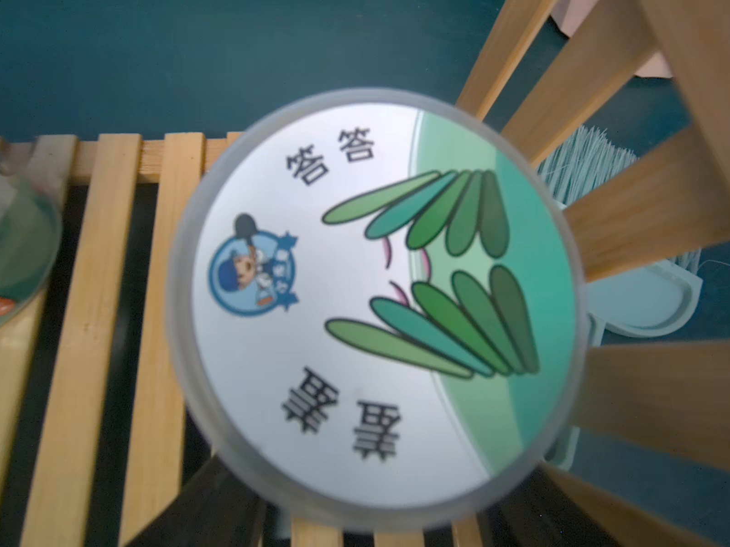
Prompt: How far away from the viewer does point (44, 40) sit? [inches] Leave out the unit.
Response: 7.3

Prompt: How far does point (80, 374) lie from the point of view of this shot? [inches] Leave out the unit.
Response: 5.0

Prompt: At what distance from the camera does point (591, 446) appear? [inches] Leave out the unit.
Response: 6.5

